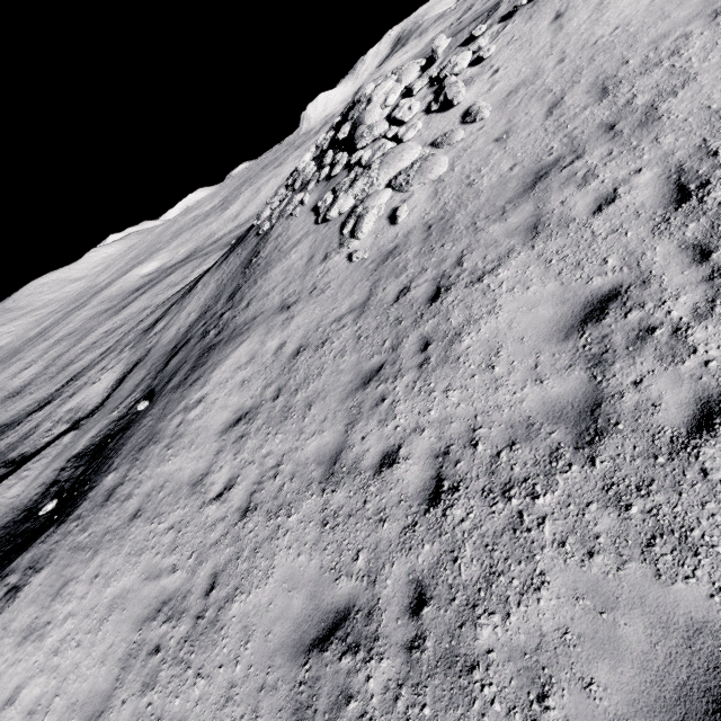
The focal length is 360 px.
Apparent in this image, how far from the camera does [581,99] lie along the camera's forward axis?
837cm

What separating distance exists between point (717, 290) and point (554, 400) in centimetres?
236

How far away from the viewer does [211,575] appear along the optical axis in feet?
21.9

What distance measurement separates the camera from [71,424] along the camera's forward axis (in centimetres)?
2414

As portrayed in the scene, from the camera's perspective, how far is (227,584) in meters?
6.31

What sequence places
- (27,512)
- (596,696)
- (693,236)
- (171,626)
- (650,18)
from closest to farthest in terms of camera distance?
(596,696) → (693,236) → (171,626) → (650,18) → (27,512)

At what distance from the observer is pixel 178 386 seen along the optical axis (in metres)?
13.3

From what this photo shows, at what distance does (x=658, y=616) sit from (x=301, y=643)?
164 inches

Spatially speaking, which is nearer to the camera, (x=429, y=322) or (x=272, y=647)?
(x=272, y=647)

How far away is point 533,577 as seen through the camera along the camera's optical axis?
390 cm

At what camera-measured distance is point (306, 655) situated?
15.7 feet

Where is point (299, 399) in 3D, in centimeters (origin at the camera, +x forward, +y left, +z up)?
(845, 144, -91)

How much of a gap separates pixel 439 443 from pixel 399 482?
2.86ft

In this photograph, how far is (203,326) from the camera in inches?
674

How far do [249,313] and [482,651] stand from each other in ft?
41.3

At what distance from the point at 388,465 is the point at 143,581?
6.00 m

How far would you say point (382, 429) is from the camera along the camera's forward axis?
6.41m

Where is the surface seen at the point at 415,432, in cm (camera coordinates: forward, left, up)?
(597, -90, -118)

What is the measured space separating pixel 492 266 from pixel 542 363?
8.50 ft

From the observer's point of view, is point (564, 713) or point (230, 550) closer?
point (564, 713)

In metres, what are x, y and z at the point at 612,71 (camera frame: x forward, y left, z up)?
(8.20, -5.73, 6.58)

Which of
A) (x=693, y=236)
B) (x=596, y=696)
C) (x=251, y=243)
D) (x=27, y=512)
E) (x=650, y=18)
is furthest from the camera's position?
(x=251, y=243)

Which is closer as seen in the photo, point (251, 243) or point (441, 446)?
point (441, 446)
